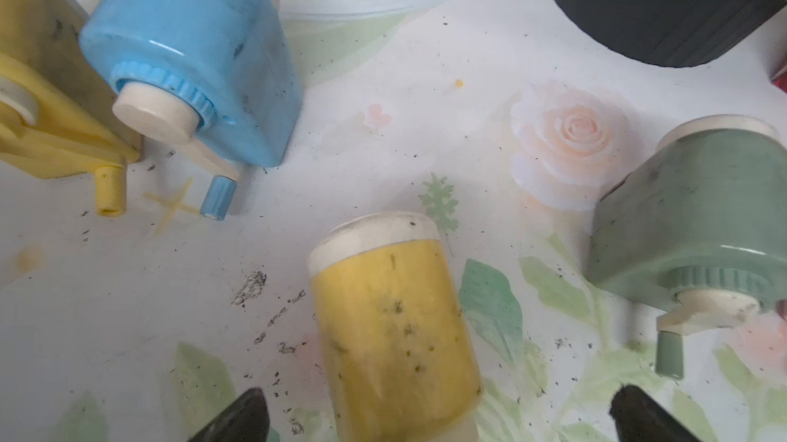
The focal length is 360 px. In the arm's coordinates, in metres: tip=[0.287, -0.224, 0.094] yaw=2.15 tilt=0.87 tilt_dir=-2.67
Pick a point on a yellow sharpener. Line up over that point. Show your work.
Yellow sharpener: pixel (29, 96)
Spot straight below the gripper: (446, 410)
Offset right in the image ≈ -0.155 m
Offset up in the image ≈ 0.096 m
Image right, in the arm's axes = (cos(yaw), sin(yaw)) = (cos(2.15), sin(2.15)) = (-0.547, 0.837)
Image up, in the arm's axes = (-sin(yaw), cos(yaw)) = (-0.837, -0.547)
Move = offset right * image right + offset up * image up = -0.155 * (-0.547, 0.837) + 0.096 * (-0.837, -0.547) = (0.004, -0.182) m
Goal = tip + move = (0.287, -0.224) + (0.004, -0.182) = (0.291, -0.406) m
Length of the move = sqrt(0.004^2 + (-0.182)^2) = 0.182 m
Lined up before the move (within 0.02 m)? 0.182 >= 0.02, so no
